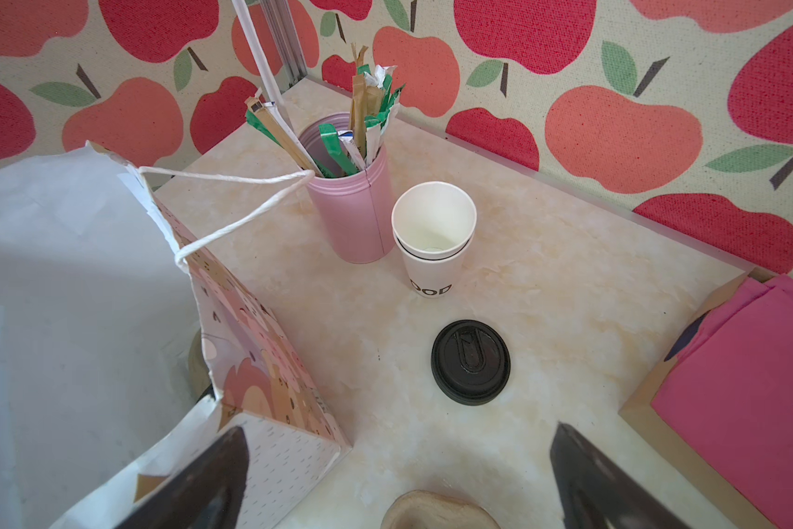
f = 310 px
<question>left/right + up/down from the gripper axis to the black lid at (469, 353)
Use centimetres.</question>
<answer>right: 8.4cm; down: 15.6cm</answer>
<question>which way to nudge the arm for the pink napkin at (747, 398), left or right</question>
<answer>right</answer>
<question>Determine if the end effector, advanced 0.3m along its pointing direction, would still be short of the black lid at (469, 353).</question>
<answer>no</answer>
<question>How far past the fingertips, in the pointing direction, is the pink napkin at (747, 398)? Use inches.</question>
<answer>5.5in</answer>
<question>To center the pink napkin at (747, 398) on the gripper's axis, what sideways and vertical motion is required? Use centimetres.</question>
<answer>right: 32.7cm; down: 14.8cm</answer>
